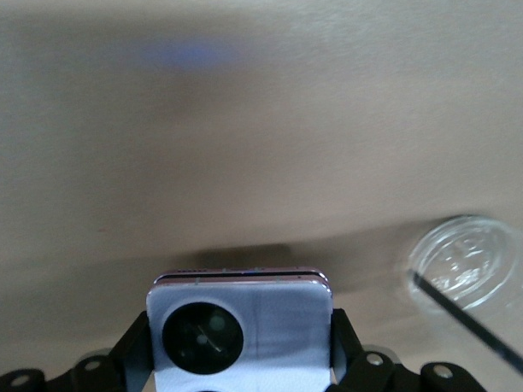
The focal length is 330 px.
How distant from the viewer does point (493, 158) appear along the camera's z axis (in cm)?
15.0

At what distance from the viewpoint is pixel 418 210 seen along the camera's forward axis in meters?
0.158

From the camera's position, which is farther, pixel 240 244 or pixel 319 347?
pixel 240 244

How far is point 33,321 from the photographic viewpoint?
6.26 inches

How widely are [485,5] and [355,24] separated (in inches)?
1.99

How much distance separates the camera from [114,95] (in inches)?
4.76

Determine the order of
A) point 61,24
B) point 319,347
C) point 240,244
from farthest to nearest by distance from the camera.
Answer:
1. point 240,244
2. point 319,347
3. point 61,24

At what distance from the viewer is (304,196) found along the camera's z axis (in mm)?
147

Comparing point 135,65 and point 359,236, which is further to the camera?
point 359,236

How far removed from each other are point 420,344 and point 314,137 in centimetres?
15.4

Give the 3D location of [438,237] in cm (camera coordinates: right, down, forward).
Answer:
(9.1, 2.1, 16.7)

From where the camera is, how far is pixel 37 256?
145 millimetres

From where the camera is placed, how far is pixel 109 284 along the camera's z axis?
0.509ft

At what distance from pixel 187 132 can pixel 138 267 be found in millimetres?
69

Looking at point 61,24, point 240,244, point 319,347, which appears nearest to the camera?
point 61,24

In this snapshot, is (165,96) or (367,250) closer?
(165,96)

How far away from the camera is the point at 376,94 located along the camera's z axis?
0.131m

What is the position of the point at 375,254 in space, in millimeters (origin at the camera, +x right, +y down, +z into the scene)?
(58, 29, 166)

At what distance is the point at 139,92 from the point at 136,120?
1.0 cm

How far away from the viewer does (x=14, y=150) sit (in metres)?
0.125

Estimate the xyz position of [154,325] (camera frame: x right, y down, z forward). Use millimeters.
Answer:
(-43, 52, 133)

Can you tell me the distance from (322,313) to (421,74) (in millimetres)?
103

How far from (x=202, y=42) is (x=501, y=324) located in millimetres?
236
